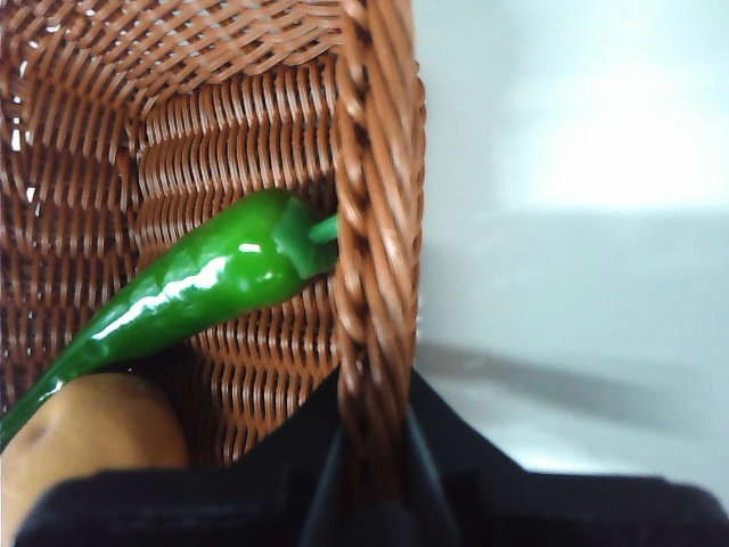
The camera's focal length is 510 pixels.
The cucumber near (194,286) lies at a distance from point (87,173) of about 10.5 centimeters.
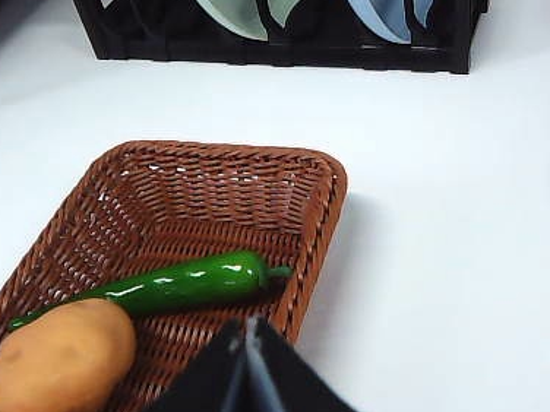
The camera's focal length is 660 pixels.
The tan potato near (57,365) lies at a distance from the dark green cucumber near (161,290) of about 8.5 centimeters.
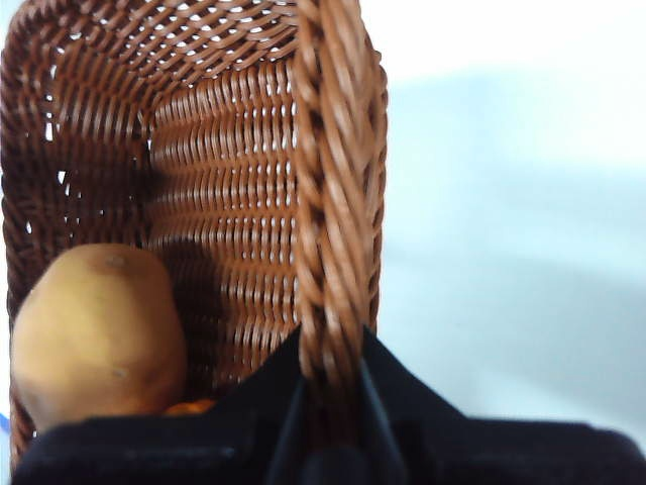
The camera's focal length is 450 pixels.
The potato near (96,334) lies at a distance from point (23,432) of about 7.1 centimeters.
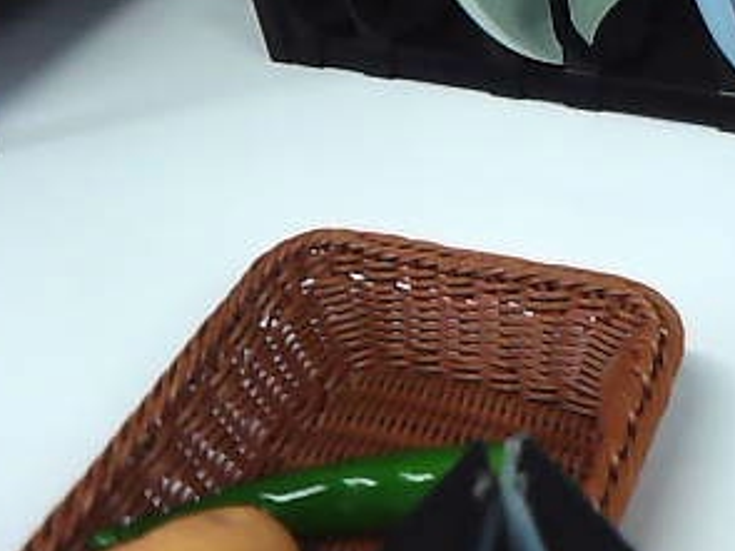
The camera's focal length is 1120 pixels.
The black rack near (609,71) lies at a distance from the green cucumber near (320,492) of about 32.7 centimeters.
